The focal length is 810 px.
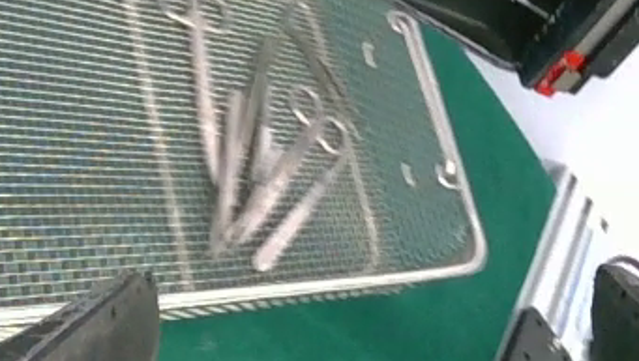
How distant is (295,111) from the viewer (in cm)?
52.4

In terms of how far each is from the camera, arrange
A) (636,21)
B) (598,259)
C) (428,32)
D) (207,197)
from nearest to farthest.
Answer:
(636,21) < (207,197) < (428,32) < (598,259)

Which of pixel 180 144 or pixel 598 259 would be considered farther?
pixel 598 259

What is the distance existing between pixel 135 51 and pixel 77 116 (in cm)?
6.1

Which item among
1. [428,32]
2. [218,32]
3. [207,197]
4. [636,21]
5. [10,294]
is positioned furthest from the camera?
[428,32]

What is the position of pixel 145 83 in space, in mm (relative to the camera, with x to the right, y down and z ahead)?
(-93, -53, 448)

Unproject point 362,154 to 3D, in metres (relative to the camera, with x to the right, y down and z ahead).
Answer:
(0.031, -0.018, 0.555)

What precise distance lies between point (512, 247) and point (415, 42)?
0.218 meters

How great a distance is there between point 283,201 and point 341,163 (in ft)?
0.222

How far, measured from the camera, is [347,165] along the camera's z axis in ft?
1.782

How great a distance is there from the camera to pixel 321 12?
578 mm

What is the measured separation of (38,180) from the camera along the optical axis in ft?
1.259

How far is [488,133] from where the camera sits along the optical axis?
2.331ft

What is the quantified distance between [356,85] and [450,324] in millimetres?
180

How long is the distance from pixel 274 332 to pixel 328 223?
0.286 feet

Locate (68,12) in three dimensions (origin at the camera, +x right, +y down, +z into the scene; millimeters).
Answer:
(-129, -87, 430)

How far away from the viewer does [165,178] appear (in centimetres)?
43.4

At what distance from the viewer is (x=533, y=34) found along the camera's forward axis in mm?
269

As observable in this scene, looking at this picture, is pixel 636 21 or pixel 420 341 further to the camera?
pixel 420 341

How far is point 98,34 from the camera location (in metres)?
0.439

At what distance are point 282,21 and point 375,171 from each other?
0.119 metres

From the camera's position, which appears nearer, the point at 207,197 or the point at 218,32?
the point at 207,197

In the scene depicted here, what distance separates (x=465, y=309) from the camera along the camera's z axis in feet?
1.914
